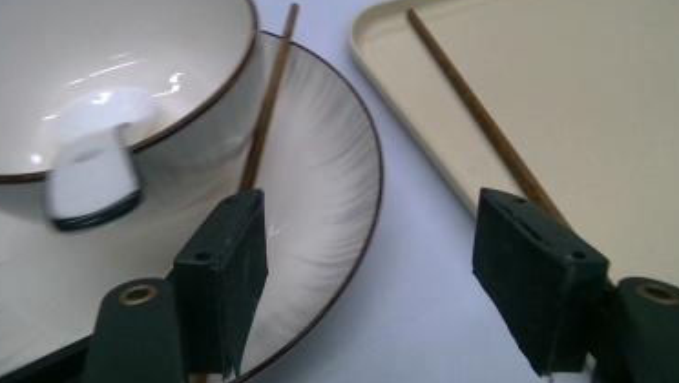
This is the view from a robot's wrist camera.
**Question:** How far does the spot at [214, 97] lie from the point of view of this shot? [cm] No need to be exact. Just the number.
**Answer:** 11

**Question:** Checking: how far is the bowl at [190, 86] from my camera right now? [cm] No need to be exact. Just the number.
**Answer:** 17

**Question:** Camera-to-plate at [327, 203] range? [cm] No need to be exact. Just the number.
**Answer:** 17

